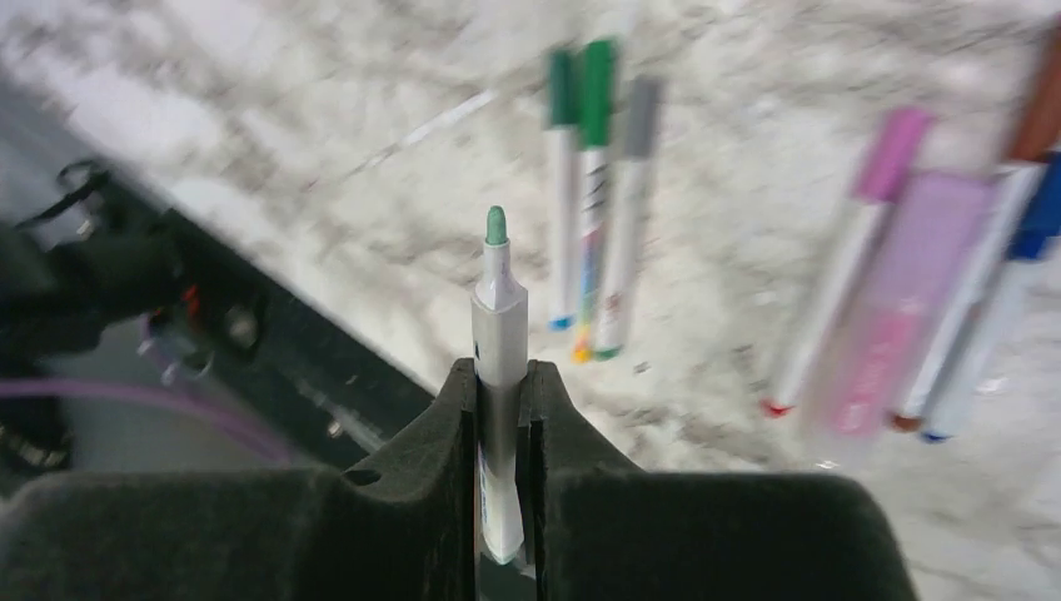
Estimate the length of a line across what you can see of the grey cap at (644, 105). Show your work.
Real size ≈ 3.2 cm
Endpoints: (637, 158), (648, 76)
Size in pixels = √((648 − 637)² + (158 − 76)²) = 83 px
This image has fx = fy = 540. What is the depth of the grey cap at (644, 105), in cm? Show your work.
Distance from the camera = focal length × real size ÷ size in pixels = 540 × 3.2 ÷ 83 = 20.8 cm
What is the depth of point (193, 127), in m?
0.354
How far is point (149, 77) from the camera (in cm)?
35.9
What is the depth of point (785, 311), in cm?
21.8
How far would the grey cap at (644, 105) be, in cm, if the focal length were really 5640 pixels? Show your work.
Distance from the camera = focal length × real size ÷ size in pixels = 5640 × 3.2 ÷ 83 = 217.4 cm
